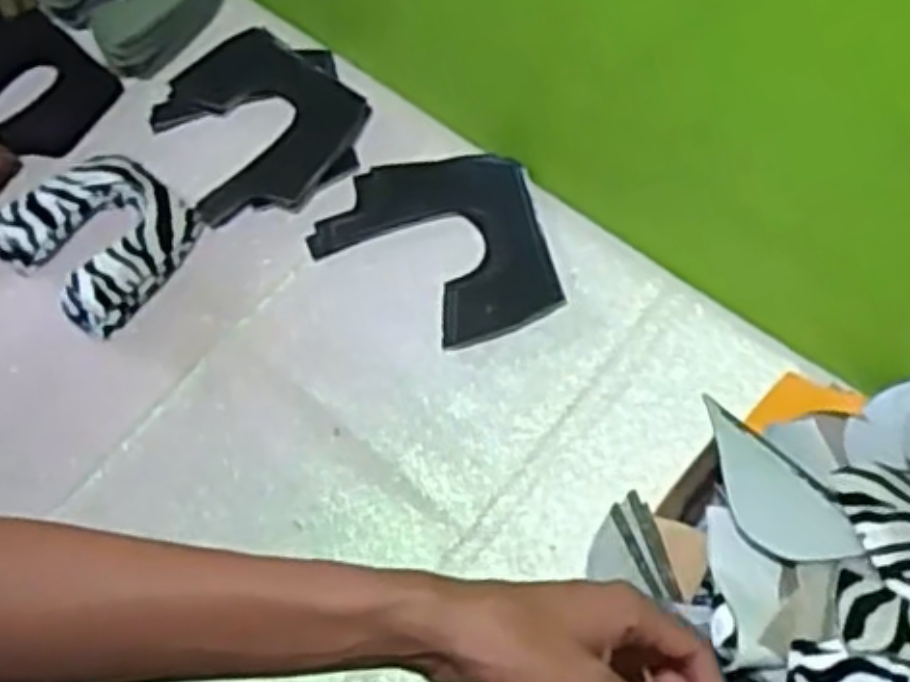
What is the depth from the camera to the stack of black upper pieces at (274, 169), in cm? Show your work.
Edge pixels: (200, 222), (366, 100)
Physical span across the line of sight ≈ 18.9 cm
Apparent span = sqrt((366 - 200)^2 + (222 - 100)^2) = 206 px
Focal length ≈ 1080 px
Distance = focal length * physical span / apparent span = 1080 * 18.9 / 206 = 99.1 cm
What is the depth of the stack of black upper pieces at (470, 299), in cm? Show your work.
Edge pixels: (307, 247), (549, 249)
Physical span across the line of sight ≈ 20.7 cm
Apparent span = sqrt((549 - 307)^2 + (249 - 247)^2) = 242 px
Distance = focal length * physical span / apparent span = 1080 * 20.7 / 242 = 92.4 cm
